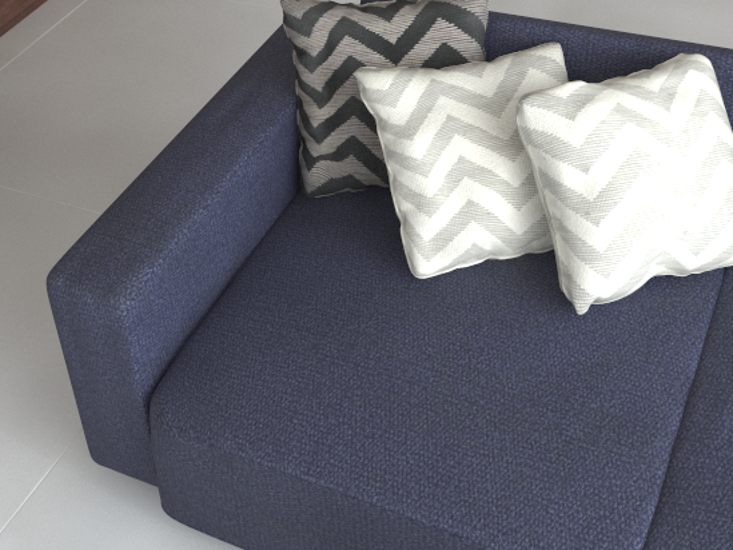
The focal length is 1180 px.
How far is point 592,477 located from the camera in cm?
189

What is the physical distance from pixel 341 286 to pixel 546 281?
0.37 metres

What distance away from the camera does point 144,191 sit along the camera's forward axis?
2135 mm

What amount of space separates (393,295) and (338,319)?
0.37 feet

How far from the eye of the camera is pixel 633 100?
2.09 meters

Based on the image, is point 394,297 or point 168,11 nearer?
point 394,297

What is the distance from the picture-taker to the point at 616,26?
346cm

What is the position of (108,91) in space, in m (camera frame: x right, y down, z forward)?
(-0.74, -0.52, 3.33)

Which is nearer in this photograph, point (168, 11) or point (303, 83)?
point (303, 83)

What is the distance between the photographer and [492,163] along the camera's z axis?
216 cm

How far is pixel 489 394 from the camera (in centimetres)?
200

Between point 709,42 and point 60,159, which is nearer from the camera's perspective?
point 60,159

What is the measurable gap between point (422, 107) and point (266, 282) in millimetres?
439

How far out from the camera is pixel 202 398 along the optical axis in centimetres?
203

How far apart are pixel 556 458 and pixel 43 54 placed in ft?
7.40

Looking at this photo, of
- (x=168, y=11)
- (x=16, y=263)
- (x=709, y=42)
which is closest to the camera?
(x=16, y=263)

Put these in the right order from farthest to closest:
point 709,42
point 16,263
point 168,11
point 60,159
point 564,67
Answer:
1. point 168,11
2. point 709,42
3. point 60,159
4. point 16,263
5. point 564,67

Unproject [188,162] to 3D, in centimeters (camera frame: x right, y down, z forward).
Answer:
(-33, -21, 219)

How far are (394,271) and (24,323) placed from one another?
92cm

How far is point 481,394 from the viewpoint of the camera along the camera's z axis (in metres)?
2.00

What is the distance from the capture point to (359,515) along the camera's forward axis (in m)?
1.91

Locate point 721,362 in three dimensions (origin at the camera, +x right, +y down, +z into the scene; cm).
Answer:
(58, 14, 205)

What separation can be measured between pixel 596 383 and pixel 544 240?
30 cm
